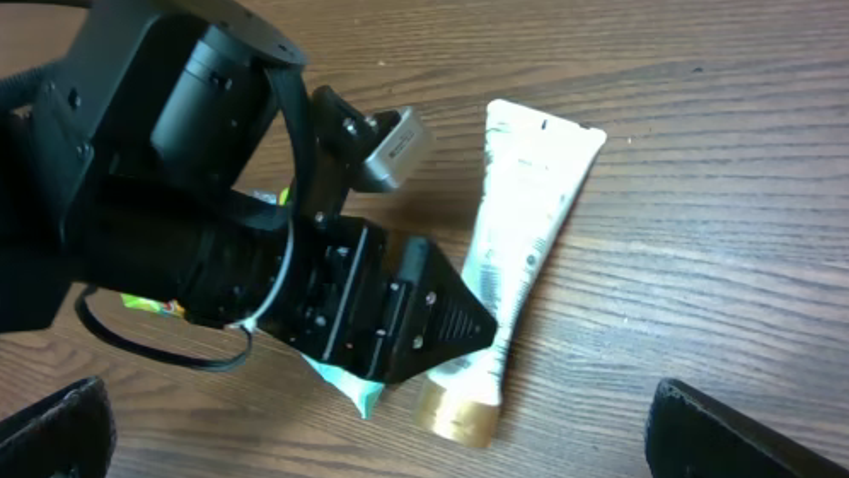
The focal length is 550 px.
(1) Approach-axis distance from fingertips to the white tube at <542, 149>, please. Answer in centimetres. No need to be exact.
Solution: 26 centimetres or so.
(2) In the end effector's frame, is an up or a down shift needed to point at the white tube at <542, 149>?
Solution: Shift down.
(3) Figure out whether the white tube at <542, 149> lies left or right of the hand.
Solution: Right for the white tube at <542, 149>.
